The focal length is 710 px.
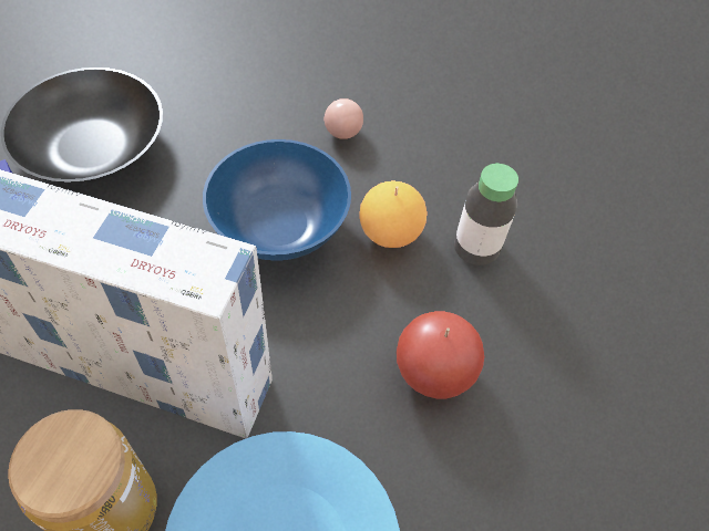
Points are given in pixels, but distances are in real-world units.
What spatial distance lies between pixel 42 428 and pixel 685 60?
76.3 centimetres

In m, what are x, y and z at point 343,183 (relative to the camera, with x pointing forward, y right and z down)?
(0.641, -0.010, -0.075)

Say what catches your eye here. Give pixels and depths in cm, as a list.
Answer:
- jar (81, 476): 41.8 cm
- ball (343, 118): 69.8 cm
- box (65, 281): 41.6 cm
- bottle (487, 215): 59.3 cm

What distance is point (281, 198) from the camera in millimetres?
677

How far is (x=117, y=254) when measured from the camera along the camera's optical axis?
0.410 meters

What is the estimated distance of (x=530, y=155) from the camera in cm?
72.8

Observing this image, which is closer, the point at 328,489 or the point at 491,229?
the point at 328,489

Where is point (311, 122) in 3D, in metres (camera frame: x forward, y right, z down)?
(0.741, -0.045, -0.150)

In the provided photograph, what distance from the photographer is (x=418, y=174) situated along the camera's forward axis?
708mm

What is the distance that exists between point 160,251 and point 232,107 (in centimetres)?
37.1

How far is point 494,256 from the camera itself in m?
0.645

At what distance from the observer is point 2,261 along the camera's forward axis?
0.423 m

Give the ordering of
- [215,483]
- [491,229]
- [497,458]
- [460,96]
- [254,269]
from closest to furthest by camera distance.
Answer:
1. [254,269]
2. [215,483]
3. [497,458]
4. [491,229]
5. [460,96]

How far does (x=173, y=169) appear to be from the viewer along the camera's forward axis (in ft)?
2.287

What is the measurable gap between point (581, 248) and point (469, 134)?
168 mm

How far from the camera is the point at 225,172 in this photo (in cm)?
65.1

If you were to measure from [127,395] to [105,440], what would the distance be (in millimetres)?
130

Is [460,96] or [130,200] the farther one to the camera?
[460,96]
